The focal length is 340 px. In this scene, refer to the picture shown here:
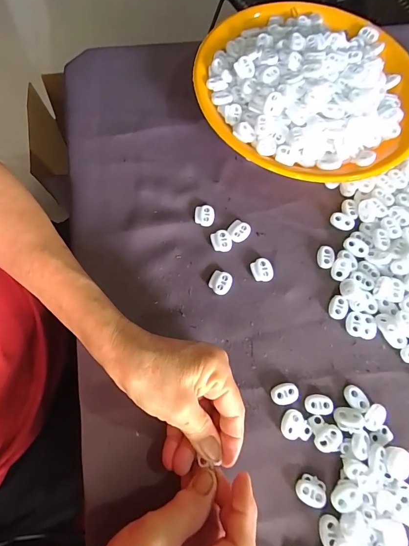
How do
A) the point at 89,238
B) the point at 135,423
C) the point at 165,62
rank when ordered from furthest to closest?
the point at 165,62, the point at 89,238, the point at 135,423

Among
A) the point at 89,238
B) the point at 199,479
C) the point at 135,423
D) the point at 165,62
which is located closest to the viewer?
the point at 199,479

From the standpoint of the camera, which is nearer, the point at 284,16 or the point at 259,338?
the point at 259,338

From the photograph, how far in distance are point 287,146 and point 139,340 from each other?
0.763ft

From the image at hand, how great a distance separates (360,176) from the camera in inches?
13.21

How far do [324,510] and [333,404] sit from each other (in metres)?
0.075

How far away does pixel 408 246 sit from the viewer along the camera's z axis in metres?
0.347

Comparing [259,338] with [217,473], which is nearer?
[217,473]

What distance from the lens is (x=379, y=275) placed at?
34.0 cm

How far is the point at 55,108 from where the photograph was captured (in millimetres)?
699

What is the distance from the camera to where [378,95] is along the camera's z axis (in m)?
0.369

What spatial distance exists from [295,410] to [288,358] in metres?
0.041

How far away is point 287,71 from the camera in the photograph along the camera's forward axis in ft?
1.115

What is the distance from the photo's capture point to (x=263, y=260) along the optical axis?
32.8cm

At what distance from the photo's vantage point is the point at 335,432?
29.1 cm

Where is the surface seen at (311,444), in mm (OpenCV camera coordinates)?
(82, 135, 291)

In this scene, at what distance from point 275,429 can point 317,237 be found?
0.181 metres

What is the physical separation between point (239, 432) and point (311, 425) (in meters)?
0.077

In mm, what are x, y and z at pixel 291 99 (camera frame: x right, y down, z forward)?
(83, -171, 333)

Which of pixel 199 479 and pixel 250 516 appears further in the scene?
pixel 199 479

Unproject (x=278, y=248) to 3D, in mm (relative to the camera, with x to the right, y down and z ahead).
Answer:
(70, -26, 342)

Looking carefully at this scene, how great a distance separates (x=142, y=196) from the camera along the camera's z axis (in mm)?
334

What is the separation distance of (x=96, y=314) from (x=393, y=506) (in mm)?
263
